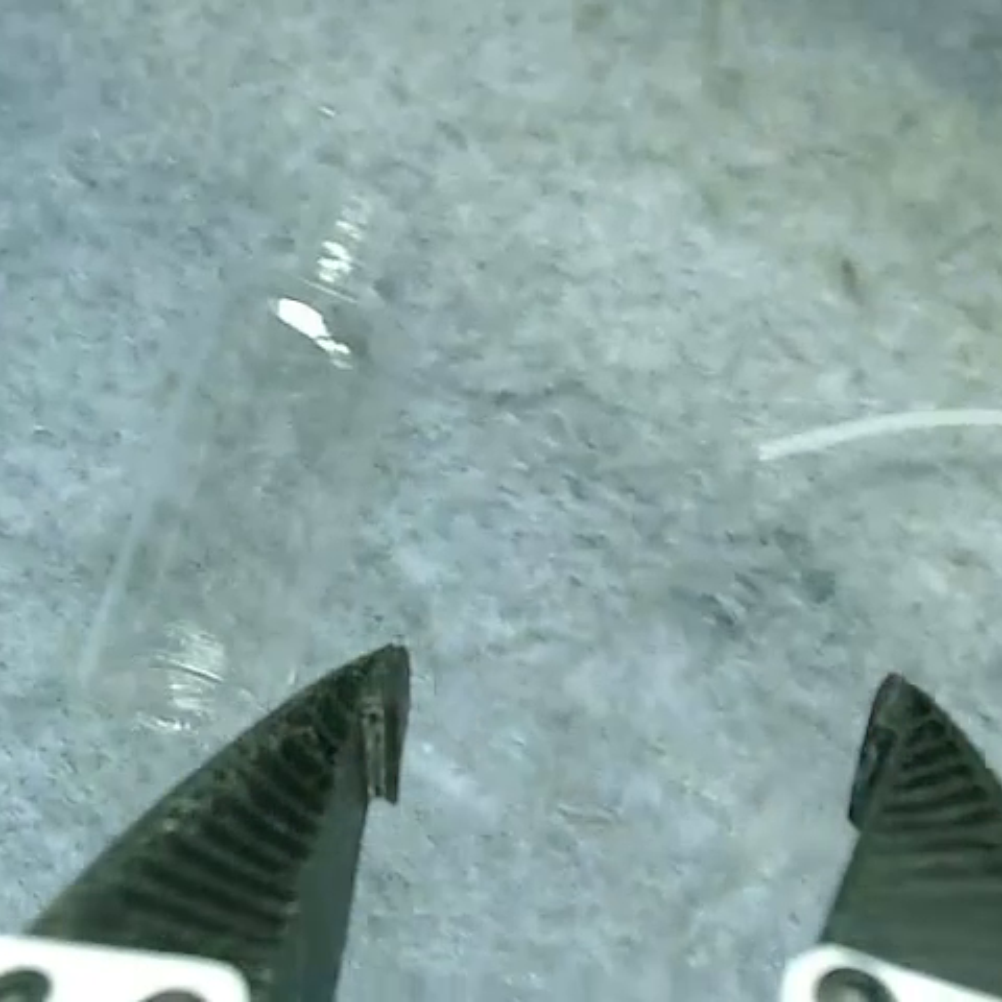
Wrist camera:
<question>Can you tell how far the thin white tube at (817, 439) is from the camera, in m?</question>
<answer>0.203m</answer>
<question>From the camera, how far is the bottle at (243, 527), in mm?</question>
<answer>216mm</answer>
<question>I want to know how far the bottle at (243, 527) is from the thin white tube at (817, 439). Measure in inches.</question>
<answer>5.1in</answer>
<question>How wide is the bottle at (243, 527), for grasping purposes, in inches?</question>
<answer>1.9in</answer>
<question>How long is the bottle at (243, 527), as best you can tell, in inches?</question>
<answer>5.2in</answer>
